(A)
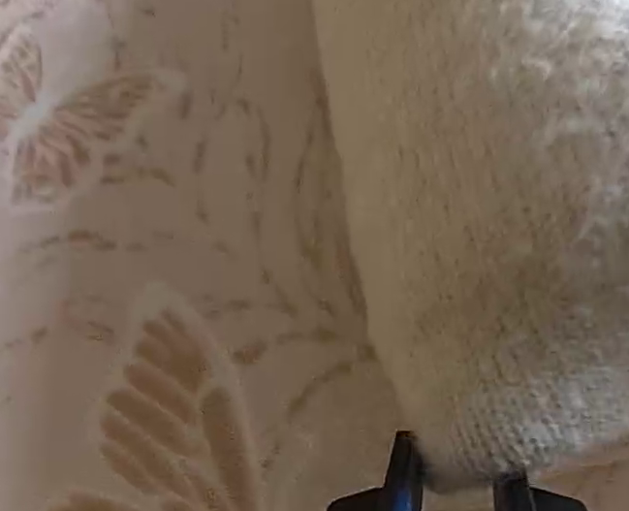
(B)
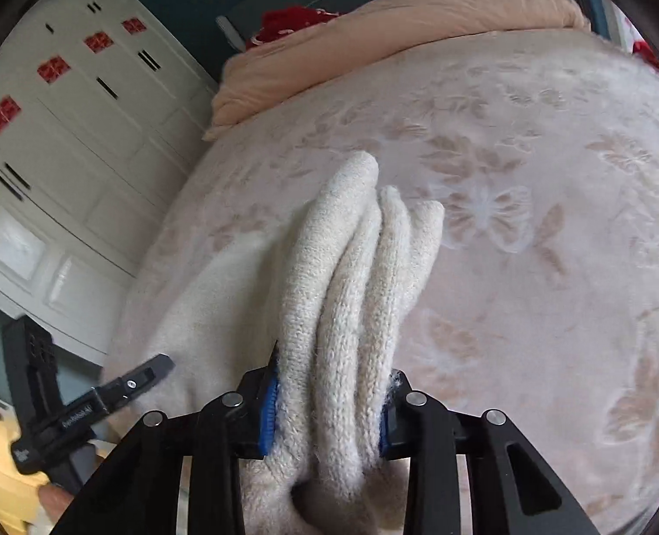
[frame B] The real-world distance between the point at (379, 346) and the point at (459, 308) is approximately 5.0 inches.
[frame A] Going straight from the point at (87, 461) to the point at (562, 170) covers 5.8 inches.
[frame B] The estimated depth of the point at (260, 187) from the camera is 18.3 inches.
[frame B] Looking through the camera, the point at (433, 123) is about 13.6 inches away.
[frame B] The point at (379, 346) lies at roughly 3.6 inches from the camera.
